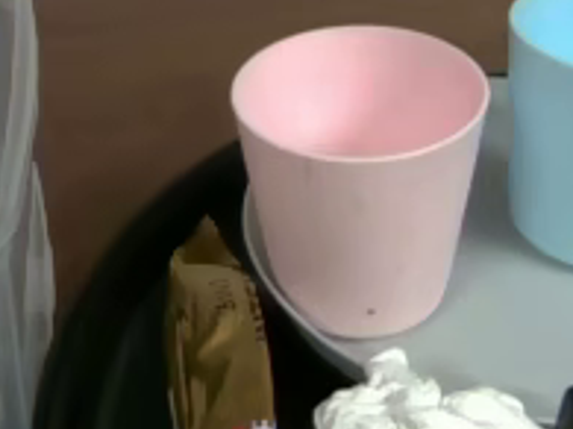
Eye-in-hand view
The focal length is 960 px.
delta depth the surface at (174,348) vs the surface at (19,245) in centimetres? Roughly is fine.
approx. 7 centimetres
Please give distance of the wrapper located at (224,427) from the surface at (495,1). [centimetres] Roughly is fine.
approx. 36 centimetres
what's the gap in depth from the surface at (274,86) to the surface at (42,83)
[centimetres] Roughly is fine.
approx. 17 centimetres
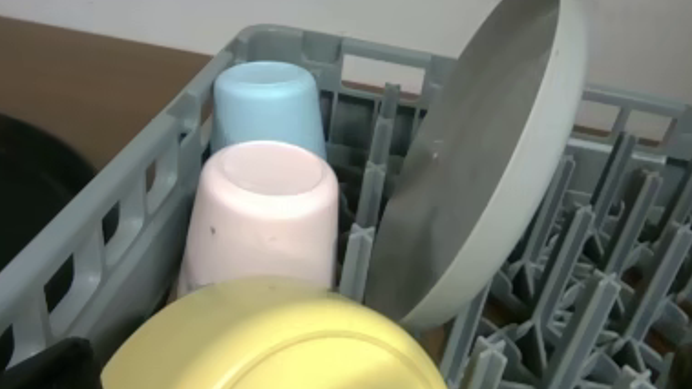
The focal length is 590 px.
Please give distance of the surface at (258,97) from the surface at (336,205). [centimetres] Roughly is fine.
approx. 10 centimetres
